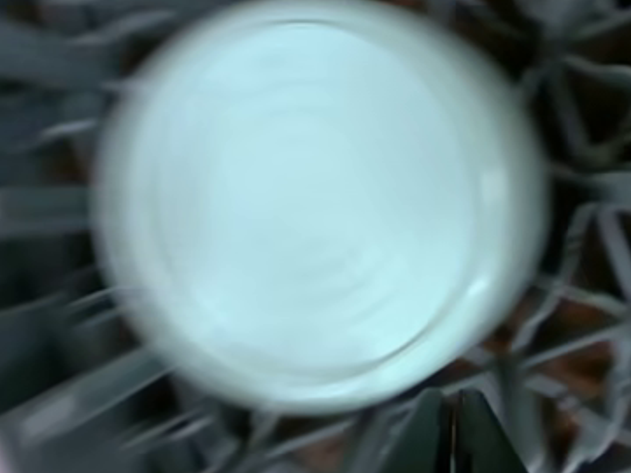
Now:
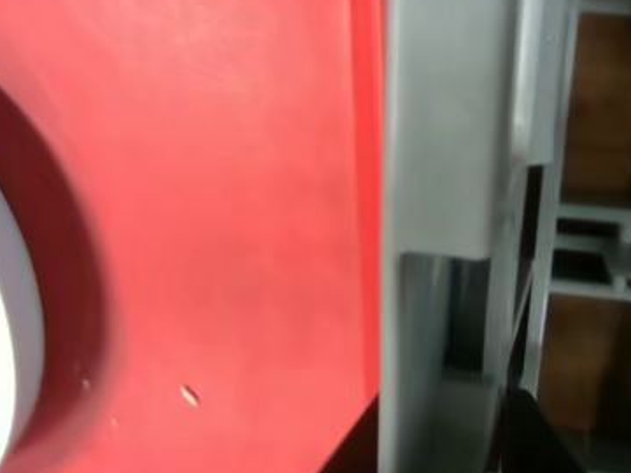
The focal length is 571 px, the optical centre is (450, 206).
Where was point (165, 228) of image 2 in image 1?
out of view
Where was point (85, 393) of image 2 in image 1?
out of view
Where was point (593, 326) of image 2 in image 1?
out of view
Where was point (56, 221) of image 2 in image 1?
out of view
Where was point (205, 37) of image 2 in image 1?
out of view
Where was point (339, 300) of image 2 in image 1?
out of view
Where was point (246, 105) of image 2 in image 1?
out of view
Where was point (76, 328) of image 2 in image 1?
out of view
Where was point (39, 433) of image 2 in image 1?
out of view
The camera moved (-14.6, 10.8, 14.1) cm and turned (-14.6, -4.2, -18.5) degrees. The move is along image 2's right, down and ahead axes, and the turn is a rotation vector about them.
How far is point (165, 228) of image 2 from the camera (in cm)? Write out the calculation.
Same point in image 1: out of view, so can't triangulate
Estimated depth ≈ 16.7 cm
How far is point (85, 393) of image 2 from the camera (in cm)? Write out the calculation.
Same point in image 1: out of view, so can't triangulate
Estimated depth ≈ 18.9 cm
